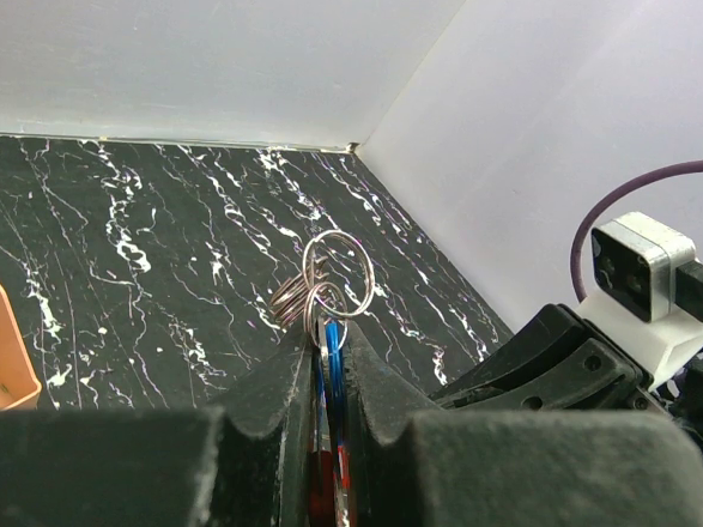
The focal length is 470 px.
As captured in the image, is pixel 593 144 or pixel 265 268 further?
pixel 593 144

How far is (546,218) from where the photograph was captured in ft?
2.54

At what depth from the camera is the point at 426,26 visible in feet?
2.69

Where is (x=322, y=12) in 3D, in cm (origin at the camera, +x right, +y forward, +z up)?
(-4.1, 65.8, 35.1)

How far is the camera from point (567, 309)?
0.25 meters

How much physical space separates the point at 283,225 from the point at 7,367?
1.251 ft

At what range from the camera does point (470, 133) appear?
0.84m

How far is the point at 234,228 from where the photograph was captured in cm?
57.1

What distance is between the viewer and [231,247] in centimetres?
54.5

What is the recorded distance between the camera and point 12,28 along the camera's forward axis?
435 mm

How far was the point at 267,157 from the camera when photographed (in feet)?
2.41

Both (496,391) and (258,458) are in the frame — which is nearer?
(258,458)

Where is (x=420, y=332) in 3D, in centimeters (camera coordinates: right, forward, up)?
(9.4, 64.0, -9.3)

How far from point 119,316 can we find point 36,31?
0.982 ft

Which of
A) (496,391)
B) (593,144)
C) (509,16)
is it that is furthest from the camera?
(509,16)

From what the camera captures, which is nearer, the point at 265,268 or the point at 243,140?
the point at 265,268

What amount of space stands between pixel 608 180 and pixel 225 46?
57.9cm

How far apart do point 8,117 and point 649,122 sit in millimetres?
806

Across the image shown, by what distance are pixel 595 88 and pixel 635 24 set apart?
0.09 metres

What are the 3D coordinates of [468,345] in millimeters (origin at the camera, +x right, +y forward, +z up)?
(169, 682, -119)

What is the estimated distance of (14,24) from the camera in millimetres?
434

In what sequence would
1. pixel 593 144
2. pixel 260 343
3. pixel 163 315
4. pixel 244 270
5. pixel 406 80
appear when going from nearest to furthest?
1. pixel 163 315
2. pixel 260 343
3. pixel 244 270
4. pixel 593 144
5. pixel 406 80

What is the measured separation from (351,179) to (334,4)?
286 millimetres
